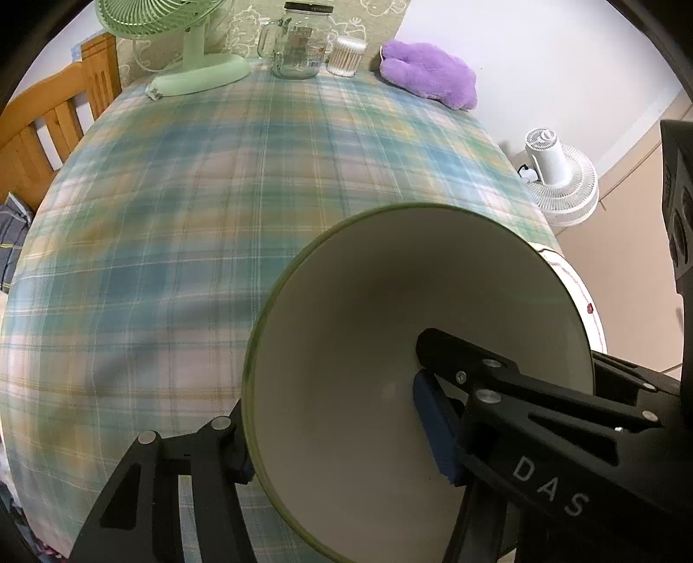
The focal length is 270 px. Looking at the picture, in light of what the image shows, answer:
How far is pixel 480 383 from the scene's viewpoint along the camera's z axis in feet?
0.24

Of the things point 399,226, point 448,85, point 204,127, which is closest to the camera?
point 399,226

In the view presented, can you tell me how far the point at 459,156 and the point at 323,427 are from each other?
1.232 ft

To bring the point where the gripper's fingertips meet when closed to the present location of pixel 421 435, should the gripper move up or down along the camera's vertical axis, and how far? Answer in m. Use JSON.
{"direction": "down", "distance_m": 0.026}

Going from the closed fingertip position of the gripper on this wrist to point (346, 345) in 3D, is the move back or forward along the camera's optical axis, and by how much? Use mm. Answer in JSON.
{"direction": "back", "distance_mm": 28}

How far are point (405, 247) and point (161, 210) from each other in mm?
188

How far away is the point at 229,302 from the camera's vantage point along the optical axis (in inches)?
6.07

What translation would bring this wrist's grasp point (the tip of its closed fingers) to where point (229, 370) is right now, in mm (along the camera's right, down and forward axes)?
(-69, 5, 9)

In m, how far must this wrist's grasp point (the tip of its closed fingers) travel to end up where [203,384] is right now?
0.08

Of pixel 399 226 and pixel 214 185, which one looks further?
pixel 214 185

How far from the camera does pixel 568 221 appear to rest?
0.50m

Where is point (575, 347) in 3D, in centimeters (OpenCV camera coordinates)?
(9.3, 1.9, 7.9)

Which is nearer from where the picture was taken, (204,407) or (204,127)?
(204,407)

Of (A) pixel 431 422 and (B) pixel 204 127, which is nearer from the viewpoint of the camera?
(A) pixel 431 422

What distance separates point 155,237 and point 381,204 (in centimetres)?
18.9

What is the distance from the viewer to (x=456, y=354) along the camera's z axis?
97 millimetres

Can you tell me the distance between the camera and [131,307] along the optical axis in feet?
0.43

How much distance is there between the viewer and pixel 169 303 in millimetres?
141

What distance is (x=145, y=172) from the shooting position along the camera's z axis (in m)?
0.17

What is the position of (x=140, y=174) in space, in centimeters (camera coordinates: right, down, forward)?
(-19.3, -11.8, 16.8)

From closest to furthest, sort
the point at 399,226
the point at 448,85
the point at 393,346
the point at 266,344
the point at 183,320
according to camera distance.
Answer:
the point at 266,344 → the point at 399,226 → the point at 393,346 → the point at 183,320 → the point at 448,85

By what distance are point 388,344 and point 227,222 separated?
0.473 feet

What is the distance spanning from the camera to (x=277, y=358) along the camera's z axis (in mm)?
73

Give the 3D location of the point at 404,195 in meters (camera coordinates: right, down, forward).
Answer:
(0.054, -0.102, 0.239)

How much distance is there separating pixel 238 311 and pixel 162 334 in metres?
0.05

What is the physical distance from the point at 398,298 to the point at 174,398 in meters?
0.14

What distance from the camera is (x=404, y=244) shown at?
0.10 m
